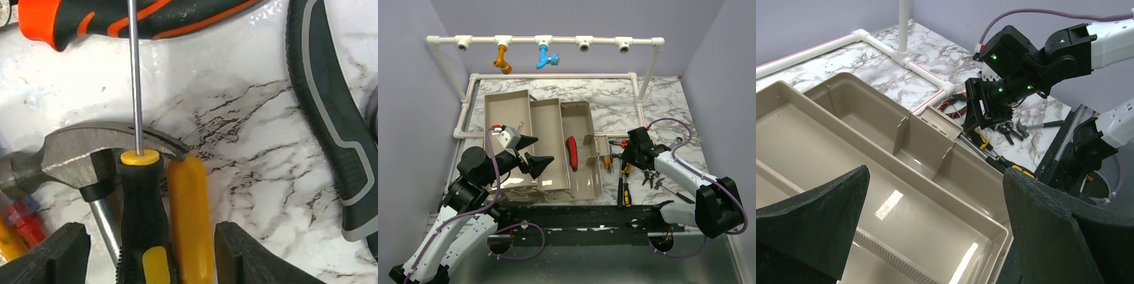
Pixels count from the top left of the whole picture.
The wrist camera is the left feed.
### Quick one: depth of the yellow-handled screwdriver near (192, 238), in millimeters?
158mm

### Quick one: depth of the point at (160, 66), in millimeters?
162mm

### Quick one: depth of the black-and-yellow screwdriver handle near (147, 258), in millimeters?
144mm

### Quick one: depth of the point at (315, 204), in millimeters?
168mm

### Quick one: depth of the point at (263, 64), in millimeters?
156mm

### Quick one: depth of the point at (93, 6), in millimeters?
145mm

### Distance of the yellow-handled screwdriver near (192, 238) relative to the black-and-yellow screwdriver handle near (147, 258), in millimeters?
22mm

